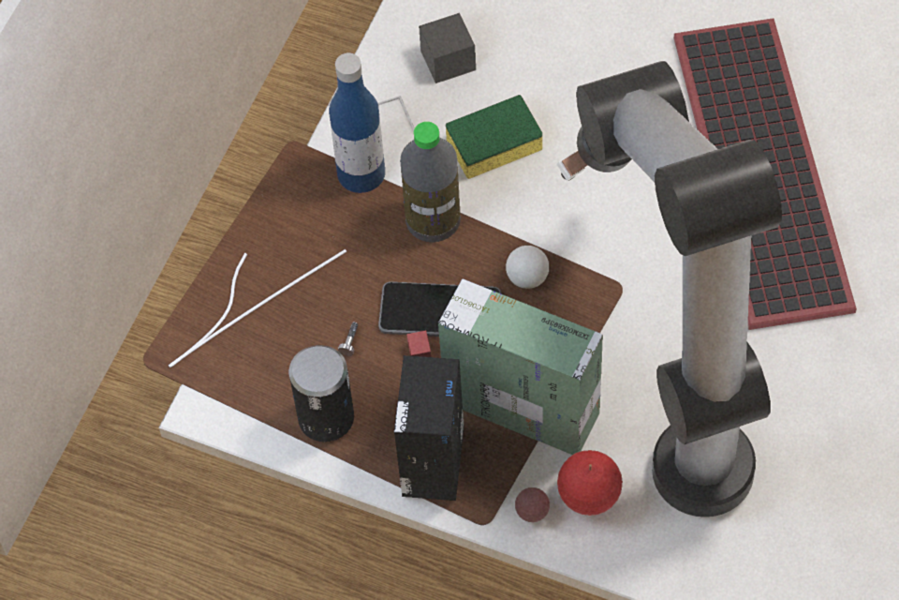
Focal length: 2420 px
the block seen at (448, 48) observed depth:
3.03 m
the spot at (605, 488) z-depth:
2.72 m
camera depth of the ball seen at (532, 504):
2.73 m
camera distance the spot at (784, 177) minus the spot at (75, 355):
-0.49 m
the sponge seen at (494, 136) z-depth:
2.99 m
